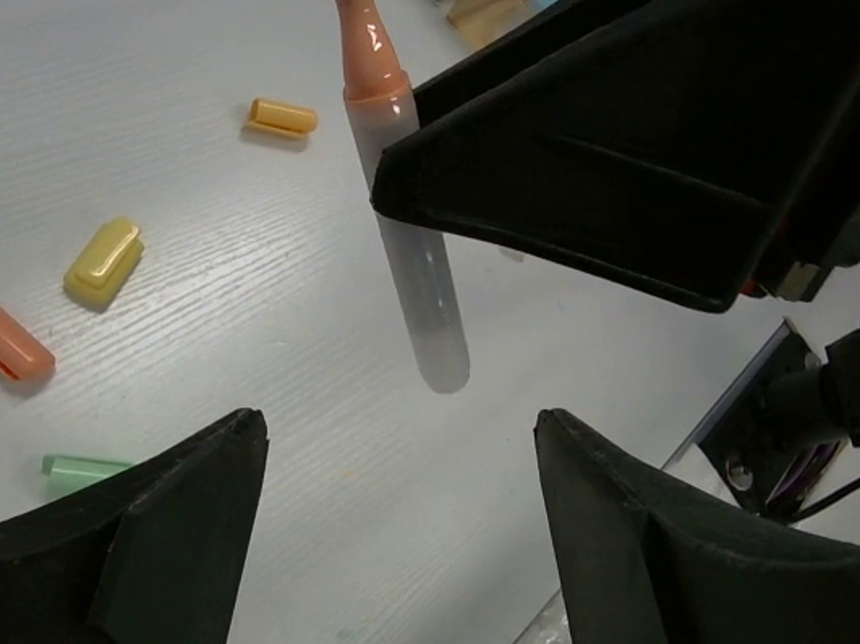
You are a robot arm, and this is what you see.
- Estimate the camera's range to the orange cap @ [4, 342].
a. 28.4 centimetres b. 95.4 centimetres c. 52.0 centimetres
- a
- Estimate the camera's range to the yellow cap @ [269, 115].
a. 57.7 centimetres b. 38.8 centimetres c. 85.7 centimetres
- b
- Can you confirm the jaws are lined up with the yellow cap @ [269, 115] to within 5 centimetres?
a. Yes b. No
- b
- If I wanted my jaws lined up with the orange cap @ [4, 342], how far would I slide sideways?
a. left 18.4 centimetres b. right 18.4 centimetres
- a
